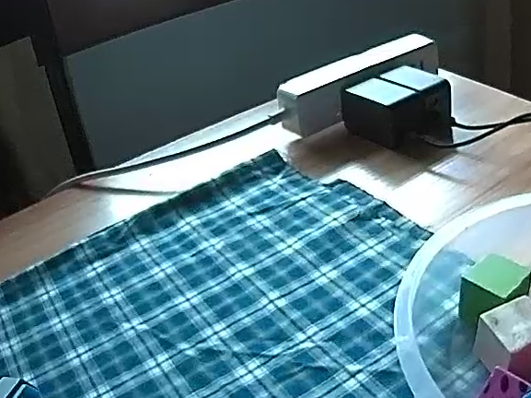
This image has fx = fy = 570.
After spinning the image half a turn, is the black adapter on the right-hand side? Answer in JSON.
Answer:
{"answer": "no"}
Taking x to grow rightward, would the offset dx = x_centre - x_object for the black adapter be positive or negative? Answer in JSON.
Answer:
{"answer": "negative"}
